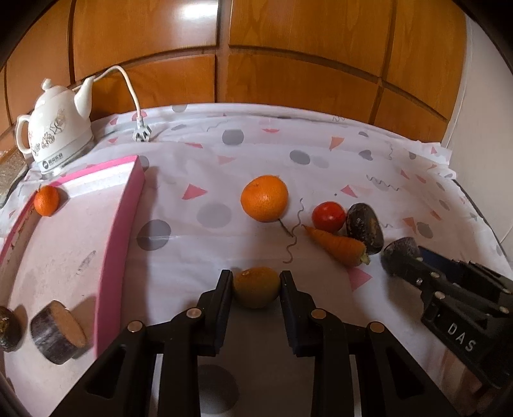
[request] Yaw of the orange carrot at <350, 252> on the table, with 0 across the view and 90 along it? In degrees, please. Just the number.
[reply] 50
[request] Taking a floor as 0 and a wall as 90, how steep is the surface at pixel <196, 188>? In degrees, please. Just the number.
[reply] 0
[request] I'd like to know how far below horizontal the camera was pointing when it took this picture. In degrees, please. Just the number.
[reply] 41
